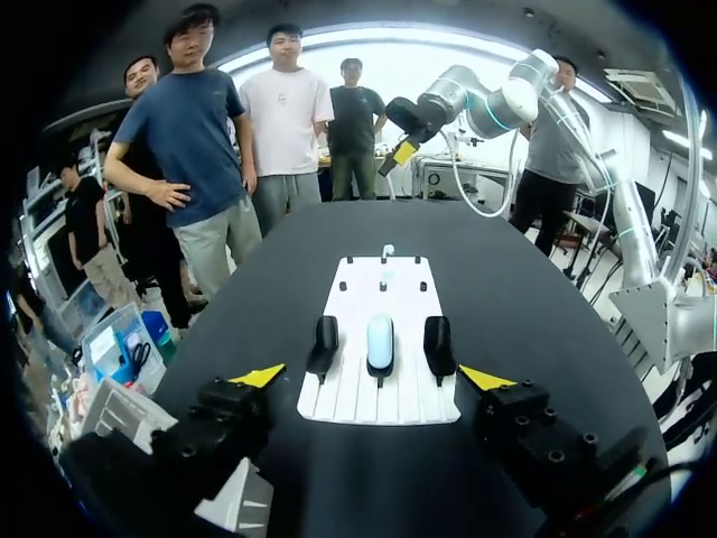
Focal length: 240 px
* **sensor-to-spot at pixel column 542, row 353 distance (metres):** 0.242
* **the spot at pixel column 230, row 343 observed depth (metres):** 0.278
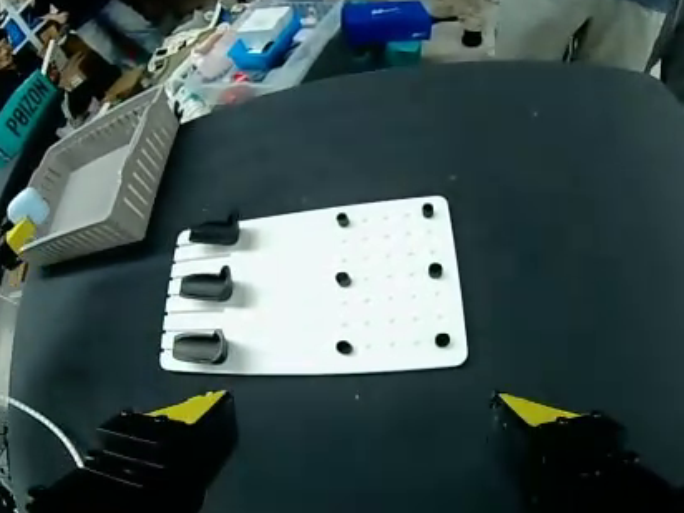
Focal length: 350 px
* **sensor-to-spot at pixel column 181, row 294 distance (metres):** 0.318
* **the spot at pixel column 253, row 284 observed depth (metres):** 0.332
